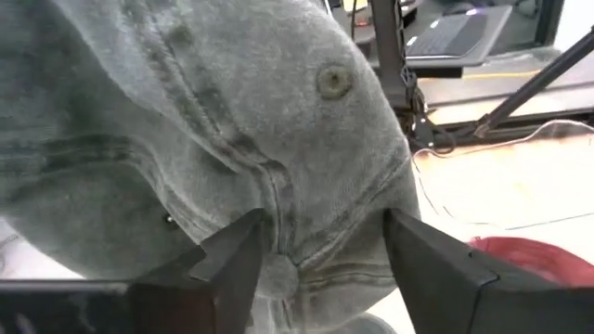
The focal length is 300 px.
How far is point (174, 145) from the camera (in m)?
0.110
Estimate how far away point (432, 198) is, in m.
0.545
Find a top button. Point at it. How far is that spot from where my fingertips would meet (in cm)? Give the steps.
Where the fingertips would meet: pixel (327, 222), depth ≈ 11.0 cm
Top button: pixel (335, 81), depth ≈ 9.2 cm
Ahead = object depth - fingertip depth = 9.2 - 11.0 = -1.8 cm
Right of the fingertips ≈ 0.1 cm
Down from the fingertips ≈ -4.6 cm
Total distance = sqrt(ahead^2 + right^2 + down^2) = sqrt((-1.8)^2 + 0.1^2 + (-4.6)^2) = 4.9 cm
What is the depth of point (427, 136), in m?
0.648
